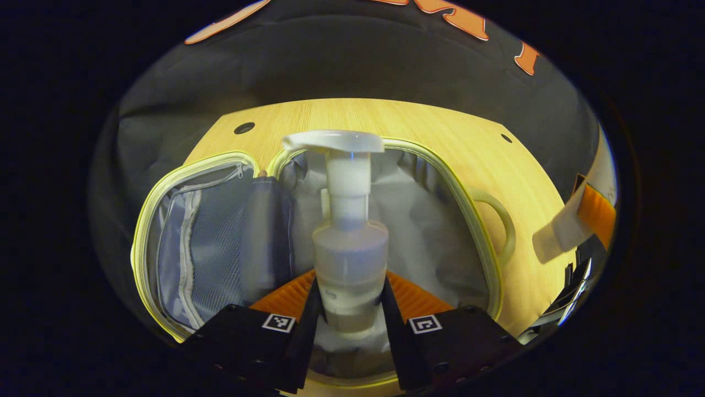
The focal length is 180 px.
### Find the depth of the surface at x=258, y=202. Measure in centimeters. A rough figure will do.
15 centimeters.

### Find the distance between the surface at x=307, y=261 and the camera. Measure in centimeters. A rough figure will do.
It's about 17 centimeters away.

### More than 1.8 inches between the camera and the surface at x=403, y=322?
yep

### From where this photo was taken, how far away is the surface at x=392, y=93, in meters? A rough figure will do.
It's about 0.41 meters away.

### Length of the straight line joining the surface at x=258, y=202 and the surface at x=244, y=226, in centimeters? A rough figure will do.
My estimate is 3 centimeters.

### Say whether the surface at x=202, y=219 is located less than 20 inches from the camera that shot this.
yep

